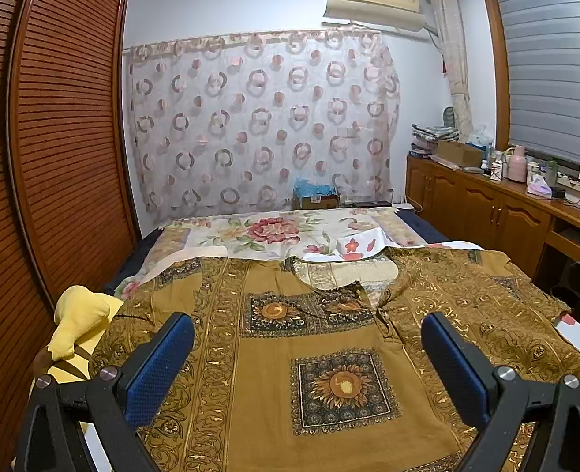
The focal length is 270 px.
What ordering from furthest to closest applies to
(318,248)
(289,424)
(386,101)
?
(386,101), (318,248), (289,424)

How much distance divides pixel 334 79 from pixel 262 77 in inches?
21.40

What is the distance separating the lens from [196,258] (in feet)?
1.316

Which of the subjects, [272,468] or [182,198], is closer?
[272,468]

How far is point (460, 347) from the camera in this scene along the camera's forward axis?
7.2 centimetres

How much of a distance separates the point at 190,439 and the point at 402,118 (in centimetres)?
234.6

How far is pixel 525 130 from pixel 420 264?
5.487ft

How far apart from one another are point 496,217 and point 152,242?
5.863 feet

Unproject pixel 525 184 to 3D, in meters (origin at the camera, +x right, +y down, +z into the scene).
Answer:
(1.389, -0.319, 1.150)

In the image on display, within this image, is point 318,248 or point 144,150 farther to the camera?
point 144,150

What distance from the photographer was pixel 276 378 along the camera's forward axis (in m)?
0.244

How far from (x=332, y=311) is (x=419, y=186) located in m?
1.992

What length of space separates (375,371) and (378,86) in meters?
2.163

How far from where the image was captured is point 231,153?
6.458 ft

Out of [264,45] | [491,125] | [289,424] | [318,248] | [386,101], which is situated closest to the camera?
[289,424]

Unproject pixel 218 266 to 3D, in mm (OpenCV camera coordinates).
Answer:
(-108, 46, 402)

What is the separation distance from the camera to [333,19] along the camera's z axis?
1611 mm

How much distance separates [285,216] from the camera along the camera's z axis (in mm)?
1474

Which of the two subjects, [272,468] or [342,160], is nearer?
[272,468]

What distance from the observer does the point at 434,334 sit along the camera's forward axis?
88mm

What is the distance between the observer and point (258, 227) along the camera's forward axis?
1.345 metres

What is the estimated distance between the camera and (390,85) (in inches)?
72.68

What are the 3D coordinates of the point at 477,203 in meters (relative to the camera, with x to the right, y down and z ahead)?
(1.127, -0.202, 1.364)
